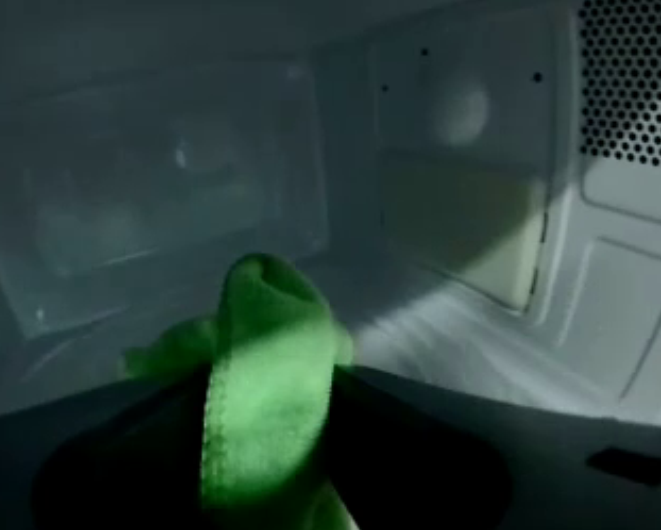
1. Estimate the camera's range to the surface at (304, 454).
9.0cm
2. how far away is the surface at (298, 409) from the camera in this shot
9.2cm
3. From this vantage point, how far off is the surface at (268, 471)?
8.5cm
4. What distance separates the surface at (273, 494) from the camera?
8.4cm
5. Depth reading at the surface at (232, 405)?
8.6cm
